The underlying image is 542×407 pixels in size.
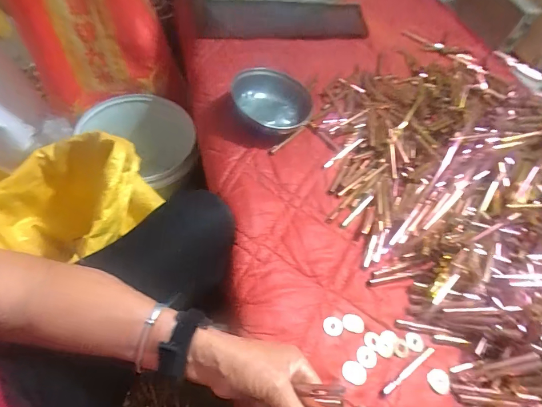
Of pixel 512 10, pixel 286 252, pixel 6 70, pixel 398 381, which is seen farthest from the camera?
pixel 6 70

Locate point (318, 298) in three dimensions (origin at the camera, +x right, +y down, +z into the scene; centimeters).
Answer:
(6.2, 12.4, 43.6)

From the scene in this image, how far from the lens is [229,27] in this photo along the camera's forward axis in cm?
88.7

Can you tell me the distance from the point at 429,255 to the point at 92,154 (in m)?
0.610

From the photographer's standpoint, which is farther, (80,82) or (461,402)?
(80,82)

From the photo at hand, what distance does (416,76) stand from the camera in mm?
734

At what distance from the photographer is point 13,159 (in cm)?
88.2

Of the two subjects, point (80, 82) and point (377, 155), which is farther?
point (80, 82)

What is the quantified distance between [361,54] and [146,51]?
0.560 m

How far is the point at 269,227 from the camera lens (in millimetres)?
485

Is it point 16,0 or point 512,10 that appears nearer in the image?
point 16,0

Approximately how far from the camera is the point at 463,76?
730 millimetres

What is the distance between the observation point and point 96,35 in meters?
0.741

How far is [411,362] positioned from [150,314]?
1.035ft

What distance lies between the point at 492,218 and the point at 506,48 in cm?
65.2

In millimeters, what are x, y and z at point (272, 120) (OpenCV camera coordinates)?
(2, -152, 611)

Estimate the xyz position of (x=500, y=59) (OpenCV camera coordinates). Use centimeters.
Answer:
(60.8, -38.3, 88.5)

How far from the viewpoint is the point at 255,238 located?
467 mm

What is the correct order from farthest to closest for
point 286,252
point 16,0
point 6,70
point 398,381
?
point 6,70
point 16,0
point 286,252
point 398,381

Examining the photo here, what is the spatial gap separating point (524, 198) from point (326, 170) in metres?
0.292

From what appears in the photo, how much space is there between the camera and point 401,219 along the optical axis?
0.501 m

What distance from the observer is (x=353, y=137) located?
1.969ft

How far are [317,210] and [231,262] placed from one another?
15.8 centimetres
